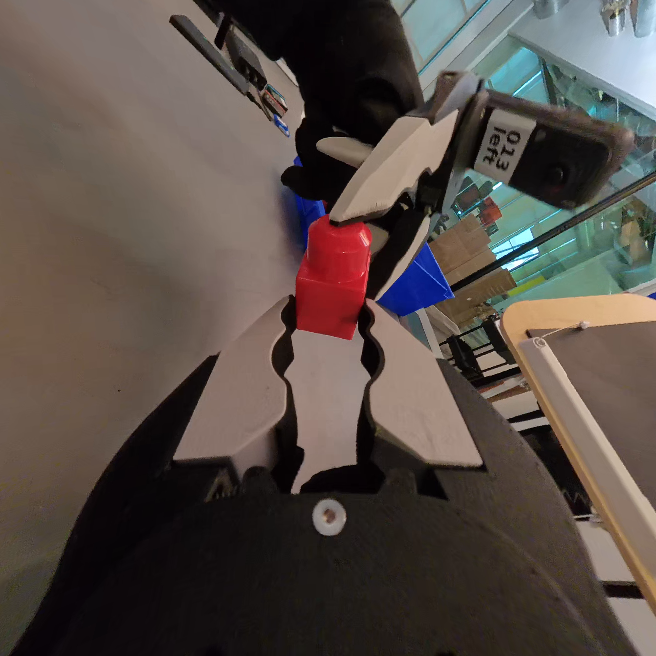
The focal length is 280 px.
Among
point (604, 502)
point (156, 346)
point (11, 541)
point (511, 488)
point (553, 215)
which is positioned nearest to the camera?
point (511, 488)

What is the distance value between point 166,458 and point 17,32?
0.36 m

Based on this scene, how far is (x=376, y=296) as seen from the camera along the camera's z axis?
0.17 metres

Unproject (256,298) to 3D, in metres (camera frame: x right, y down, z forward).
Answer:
(-0.070, -0.029, 0.271)

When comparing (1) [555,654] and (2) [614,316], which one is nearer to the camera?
(1) [555,654]

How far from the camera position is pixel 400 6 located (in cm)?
360.9

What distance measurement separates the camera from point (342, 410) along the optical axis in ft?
0.94

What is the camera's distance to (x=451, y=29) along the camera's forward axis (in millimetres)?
3851

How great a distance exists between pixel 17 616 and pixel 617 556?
463.7cm

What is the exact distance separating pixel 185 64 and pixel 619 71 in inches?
166.97

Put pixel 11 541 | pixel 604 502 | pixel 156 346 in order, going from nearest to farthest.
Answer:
1. pixel 11 541
2. pixel 156 346
3. pixel 604 502

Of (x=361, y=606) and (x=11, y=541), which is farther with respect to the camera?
(x=11, y=541)

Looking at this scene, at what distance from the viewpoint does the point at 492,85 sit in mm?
4095

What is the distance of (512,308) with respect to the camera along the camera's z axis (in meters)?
0.36

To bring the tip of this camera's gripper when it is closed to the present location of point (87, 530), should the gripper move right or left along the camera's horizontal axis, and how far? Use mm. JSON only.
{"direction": "left", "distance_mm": 45}

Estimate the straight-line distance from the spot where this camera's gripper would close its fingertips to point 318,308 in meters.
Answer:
0.02

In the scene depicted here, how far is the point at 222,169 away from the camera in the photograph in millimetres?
331

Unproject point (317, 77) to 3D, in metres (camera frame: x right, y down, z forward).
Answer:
(-0.007, -0.170, 0.186)

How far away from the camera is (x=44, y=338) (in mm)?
140

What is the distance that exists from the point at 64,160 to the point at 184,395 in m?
0.23

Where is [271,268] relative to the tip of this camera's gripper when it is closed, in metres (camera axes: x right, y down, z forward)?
(-0.064, -0.053, 0.159)

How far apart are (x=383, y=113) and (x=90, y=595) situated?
0.24 metres

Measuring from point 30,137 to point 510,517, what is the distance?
0.31 meters

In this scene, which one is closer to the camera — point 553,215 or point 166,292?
point 166,292

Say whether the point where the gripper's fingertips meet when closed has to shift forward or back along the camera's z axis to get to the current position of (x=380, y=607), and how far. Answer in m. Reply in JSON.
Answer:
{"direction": "back", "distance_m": 0.113}

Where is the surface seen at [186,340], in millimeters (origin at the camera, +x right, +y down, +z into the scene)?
(-101, 9, 196)

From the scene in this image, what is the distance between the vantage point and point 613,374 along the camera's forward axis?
305 mm
